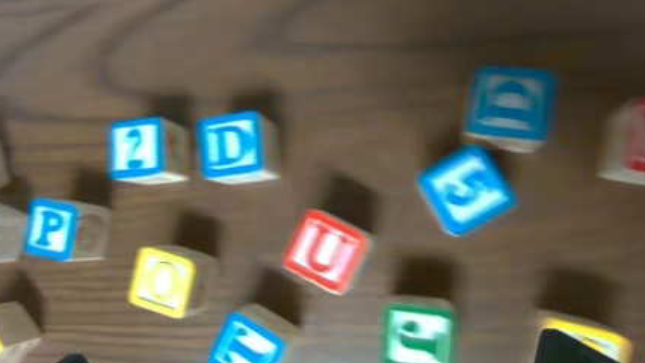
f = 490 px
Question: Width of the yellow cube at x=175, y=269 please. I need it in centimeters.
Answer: 3.9

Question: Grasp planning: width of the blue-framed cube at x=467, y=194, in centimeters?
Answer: 3.2

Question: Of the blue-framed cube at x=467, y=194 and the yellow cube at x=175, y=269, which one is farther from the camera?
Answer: yellow cube

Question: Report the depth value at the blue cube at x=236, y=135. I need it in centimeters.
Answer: 23.7

